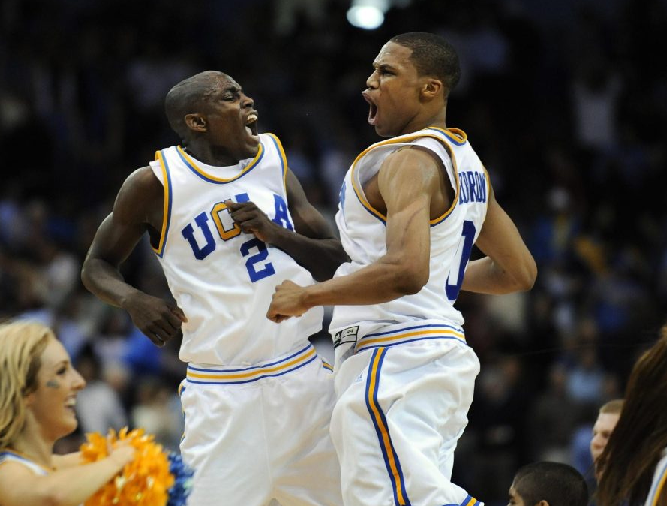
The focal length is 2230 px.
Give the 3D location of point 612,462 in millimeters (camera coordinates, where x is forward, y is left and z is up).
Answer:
(6974, -871, -654)

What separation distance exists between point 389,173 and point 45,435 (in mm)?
1727

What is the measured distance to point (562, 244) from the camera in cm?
2317

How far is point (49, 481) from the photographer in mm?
7207

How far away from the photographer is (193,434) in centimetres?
945

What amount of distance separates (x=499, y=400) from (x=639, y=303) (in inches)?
104

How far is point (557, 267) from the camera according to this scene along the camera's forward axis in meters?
22.7

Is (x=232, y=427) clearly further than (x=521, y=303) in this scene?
No

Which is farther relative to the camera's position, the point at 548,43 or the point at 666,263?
the point at 548,43

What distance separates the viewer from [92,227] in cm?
2286

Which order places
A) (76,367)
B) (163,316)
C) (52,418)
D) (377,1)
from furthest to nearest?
(377,1), (76,367), (163,316), (52,418)

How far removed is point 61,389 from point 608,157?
60.5ft

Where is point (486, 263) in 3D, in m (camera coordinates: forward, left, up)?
(10.16, -0.70, -0.05)

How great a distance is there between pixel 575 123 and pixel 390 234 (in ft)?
59.8

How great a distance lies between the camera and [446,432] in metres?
8.65

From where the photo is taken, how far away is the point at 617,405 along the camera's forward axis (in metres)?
10.5

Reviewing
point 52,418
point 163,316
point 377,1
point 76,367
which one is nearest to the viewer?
point 52,418

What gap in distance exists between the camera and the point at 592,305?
864 inches

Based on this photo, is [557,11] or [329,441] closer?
[329,441]

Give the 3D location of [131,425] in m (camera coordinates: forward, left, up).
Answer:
(19.70, 1.78, -1.52)

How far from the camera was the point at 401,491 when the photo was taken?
8071 mm

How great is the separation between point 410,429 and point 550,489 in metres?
1.35

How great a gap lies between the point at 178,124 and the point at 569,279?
12919 mm
